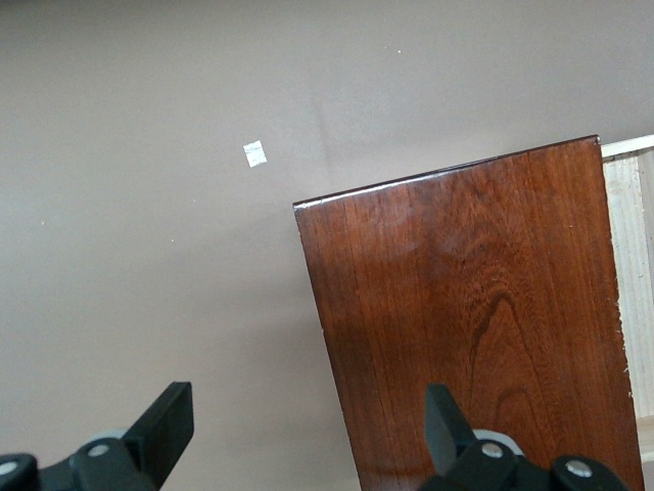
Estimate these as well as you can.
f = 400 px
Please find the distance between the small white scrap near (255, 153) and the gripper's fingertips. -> about 42.0 cm
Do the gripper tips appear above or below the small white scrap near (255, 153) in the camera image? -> below
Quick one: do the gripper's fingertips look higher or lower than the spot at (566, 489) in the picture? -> higher
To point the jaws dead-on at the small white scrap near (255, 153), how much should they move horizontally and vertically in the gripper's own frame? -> left 8.9 cm; up 15.8 cm
